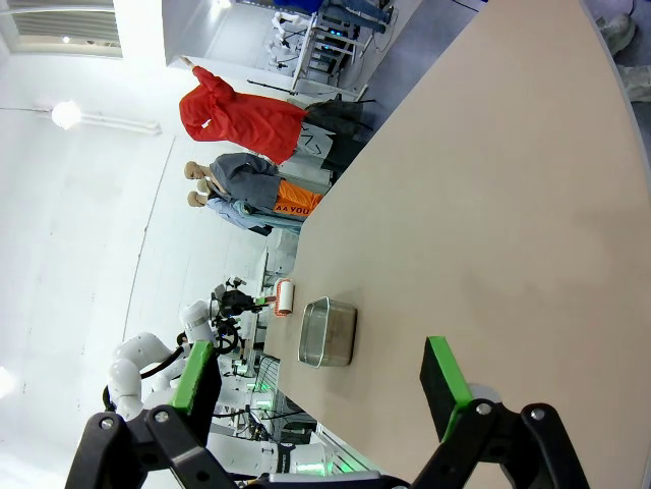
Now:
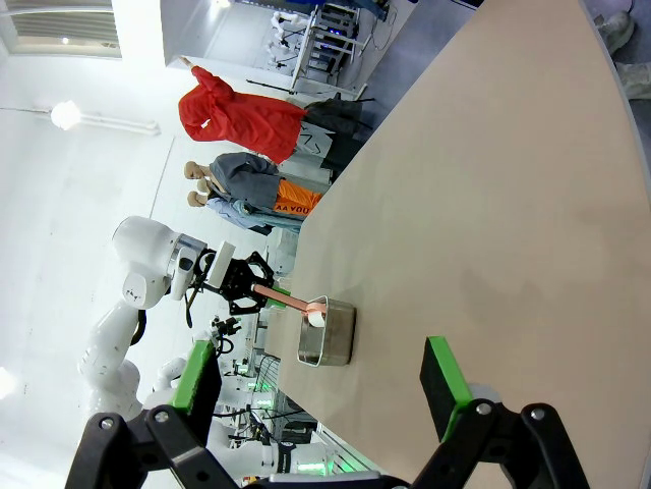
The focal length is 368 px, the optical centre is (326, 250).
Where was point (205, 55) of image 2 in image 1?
[206, 55]
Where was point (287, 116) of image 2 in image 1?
[288, 117]
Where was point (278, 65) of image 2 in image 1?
[278, 66]
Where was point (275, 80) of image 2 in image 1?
[275, 81]
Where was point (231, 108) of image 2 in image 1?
[232, 108]
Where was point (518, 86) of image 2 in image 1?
[519, 88]
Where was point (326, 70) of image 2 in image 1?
[326, 71]
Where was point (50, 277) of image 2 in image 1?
[50, 277]
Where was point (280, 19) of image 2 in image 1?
[281, 20]
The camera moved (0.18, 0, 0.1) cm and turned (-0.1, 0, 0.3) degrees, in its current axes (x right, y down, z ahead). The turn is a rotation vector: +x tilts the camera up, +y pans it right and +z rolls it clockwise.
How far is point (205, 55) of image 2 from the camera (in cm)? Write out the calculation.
Match in image 1: (206, 55)
Lens distortion: too large to triangulate
Depth ≈ 373.9 cm
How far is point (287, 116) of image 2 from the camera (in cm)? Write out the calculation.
Match in image 1: (288, 117)
Lens distortion: too large to triangulate
Depth ≈ 245.1 cm
